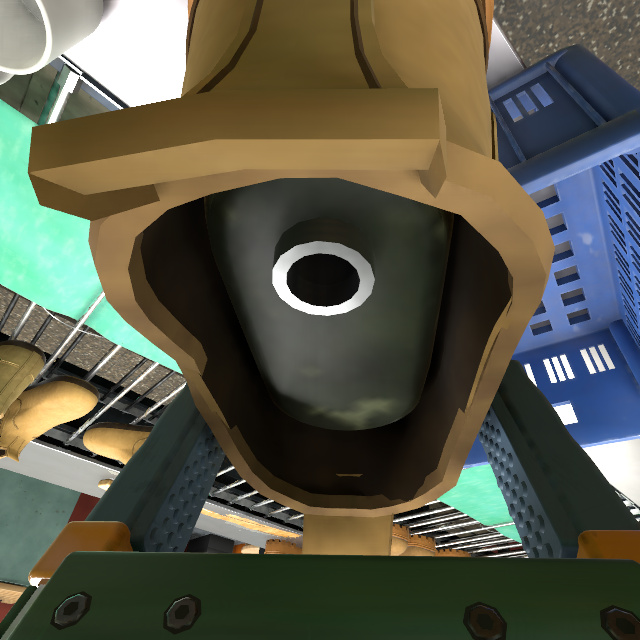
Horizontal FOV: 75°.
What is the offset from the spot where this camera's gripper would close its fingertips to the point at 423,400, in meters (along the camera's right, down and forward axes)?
(0.017, 0.015, -0.049)

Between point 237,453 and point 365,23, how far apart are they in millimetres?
92

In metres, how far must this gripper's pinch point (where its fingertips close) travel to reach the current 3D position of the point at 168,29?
0.359

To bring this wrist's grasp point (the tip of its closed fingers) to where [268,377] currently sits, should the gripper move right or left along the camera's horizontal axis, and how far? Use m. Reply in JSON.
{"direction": "left", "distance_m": 0.026}

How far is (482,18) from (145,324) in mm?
99

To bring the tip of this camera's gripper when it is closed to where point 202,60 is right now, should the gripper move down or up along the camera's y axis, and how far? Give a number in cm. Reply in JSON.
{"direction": "up", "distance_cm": 5.1}

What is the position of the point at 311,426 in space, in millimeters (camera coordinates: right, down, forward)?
(-3, 33, 130)

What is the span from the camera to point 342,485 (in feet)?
0.399

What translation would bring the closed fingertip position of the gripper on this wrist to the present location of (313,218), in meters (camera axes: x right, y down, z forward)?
(-0.014, -0.024, -0.101)

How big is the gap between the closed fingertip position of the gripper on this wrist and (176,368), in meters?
0.699

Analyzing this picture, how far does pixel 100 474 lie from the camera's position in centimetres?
115.7

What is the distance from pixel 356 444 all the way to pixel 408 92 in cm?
11.8

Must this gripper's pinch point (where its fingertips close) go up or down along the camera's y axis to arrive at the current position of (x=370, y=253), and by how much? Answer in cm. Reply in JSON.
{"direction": "up", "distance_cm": 1.8}

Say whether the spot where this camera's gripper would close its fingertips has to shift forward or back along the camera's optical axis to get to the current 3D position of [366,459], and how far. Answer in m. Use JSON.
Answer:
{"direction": "back", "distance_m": 0.043}

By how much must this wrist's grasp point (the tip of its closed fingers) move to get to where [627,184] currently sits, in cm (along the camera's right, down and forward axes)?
(23.3, -11.6, 16.5)

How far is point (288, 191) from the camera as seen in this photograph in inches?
2.47

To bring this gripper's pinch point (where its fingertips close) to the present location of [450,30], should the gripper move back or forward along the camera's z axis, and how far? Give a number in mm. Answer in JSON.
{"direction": "back", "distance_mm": 97}

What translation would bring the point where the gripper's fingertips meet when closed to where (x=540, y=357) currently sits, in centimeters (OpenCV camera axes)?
(31.0, 4.7, 44.1)

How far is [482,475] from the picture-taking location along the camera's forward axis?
3.470 feet

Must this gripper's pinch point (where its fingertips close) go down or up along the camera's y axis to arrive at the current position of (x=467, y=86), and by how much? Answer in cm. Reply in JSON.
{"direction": "up", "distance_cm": 4.5}
